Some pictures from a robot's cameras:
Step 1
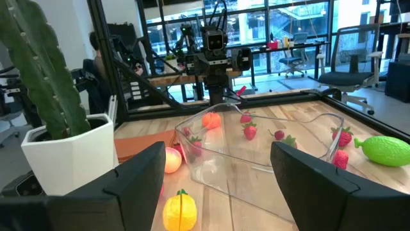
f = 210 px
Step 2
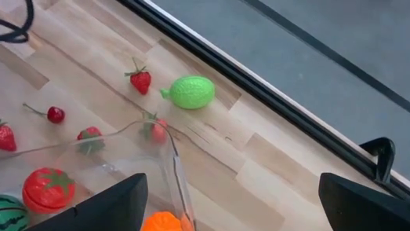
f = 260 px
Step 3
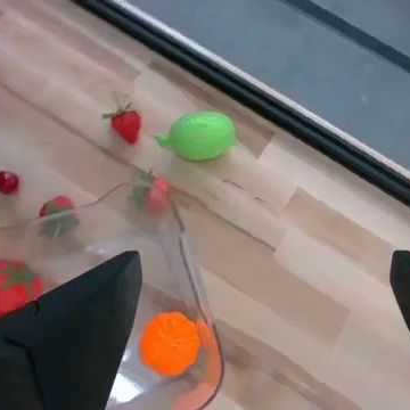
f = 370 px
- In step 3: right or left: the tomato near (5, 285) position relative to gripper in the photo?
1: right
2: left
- 2
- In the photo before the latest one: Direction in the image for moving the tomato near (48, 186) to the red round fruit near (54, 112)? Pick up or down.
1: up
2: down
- 1
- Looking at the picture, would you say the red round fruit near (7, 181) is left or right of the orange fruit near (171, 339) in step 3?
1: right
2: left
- 2
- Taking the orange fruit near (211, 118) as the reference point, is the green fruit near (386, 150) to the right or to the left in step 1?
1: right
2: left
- 1
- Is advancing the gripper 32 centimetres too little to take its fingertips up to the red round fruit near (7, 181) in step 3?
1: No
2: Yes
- 1
